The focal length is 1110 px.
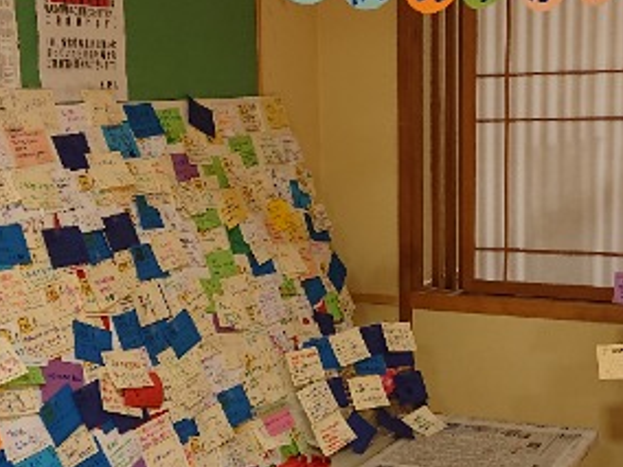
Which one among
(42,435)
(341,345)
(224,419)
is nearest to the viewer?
(42,435)

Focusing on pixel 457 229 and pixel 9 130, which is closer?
pixel 9 130

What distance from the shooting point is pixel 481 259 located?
3476mm

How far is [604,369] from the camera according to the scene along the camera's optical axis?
277 cm

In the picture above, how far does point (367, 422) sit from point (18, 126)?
1292 mm

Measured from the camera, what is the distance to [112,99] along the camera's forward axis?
259cm

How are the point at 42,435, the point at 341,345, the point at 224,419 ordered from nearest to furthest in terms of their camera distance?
the point at 42,435 → the point at 224,419 → the point at 341,345

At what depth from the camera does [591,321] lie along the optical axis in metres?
3.17

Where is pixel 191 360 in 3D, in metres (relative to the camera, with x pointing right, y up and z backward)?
(-0.28, -0.29, -2.54)

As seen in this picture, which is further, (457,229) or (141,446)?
(457,229)

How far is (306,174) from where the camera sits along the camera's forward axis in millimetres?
3296

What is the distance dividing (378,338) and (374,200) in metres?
0.54

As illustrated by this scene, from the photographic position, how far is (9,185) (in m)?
2.19

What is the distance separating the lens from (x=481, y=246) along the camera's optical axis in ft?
11.4

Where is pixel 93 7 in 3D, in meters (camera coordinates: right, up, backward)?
(-0.50, 0.52, -2.56)

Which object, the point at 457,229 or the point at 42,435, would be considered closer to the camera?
the point at 42,435

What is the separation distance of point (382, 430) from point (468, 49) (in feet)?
3.92

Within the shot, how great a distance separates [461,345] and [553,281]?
34 centimetres

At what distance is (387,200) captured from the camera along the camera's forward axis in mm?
3479

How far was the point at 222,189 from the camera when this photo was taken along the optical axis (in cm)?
289

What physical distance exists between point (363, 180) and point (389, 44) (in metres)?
0.43

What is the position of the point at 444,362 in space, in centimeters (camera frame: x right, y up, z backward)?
(41, -40, -342)

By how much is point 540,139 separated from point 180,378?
1440mm
